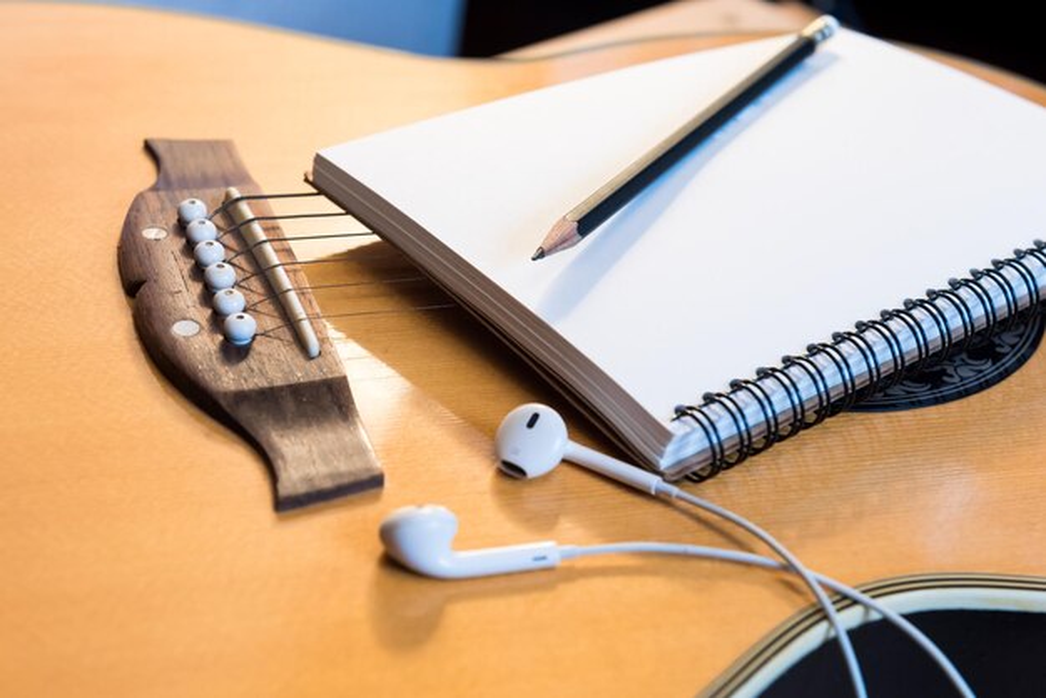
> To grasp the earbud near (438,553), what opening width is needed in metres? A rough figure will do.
0.02 m
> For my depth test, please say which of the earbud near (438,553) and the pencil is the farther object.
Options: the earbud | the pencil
the pencil
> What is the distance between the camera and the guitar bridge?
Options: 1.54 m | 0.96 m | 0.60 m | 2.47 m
0.60 m
